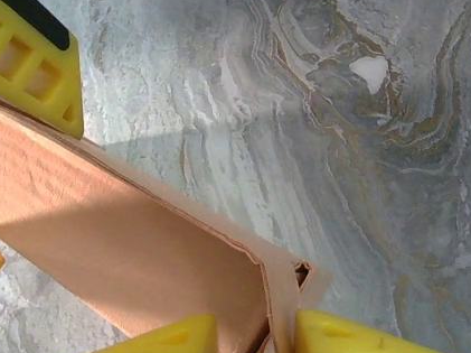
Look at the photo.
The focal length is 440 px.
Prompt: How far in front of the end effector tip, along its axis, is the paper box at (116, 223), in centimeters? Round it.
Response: About 4cm, forward only.

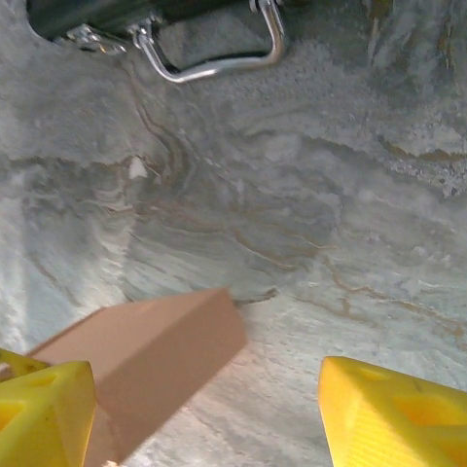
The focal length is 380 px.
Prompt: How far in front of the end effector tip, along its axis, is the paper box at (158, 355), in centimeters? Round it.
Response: About 8cm, forward only.

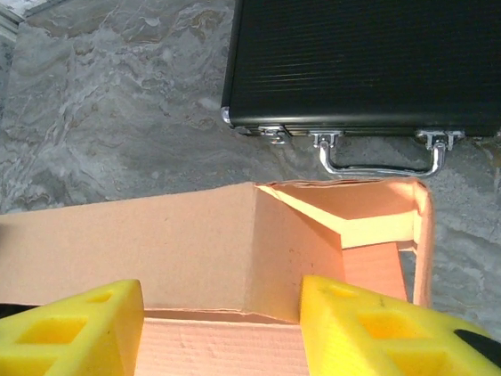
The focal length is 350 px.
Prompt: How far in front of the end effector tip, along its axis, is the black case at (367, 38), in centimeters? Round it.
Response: About 25cm, forward only.

